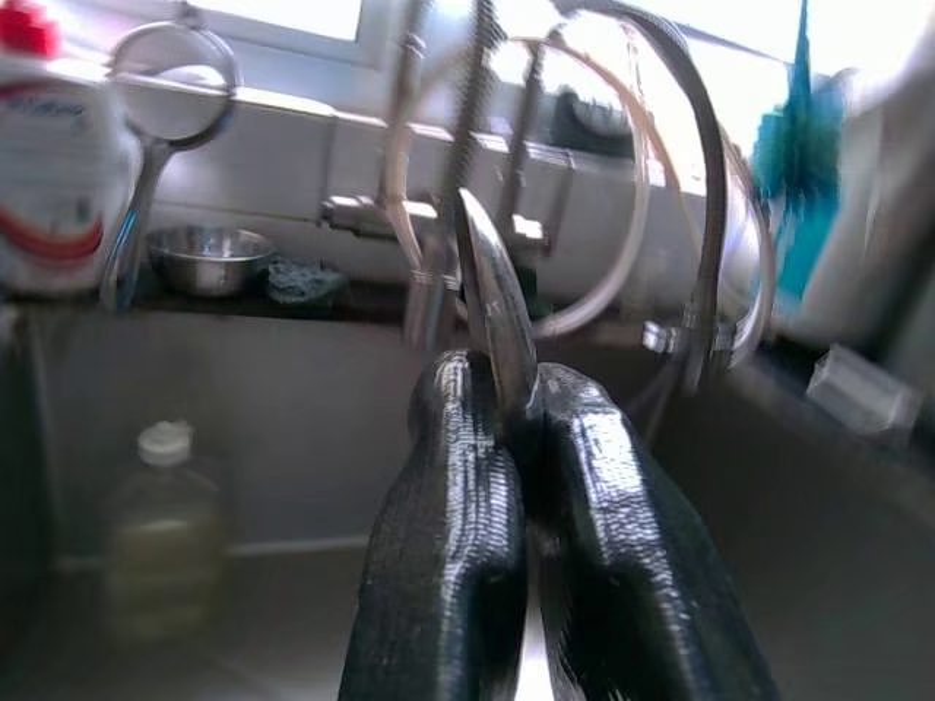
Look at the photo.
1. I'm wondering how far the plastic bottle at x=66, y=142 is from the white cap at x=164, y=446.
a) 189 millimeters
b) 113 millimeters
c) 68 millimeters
a
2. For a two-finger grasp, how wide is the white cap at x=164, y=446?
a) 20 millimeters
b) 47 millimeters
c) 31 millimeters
c
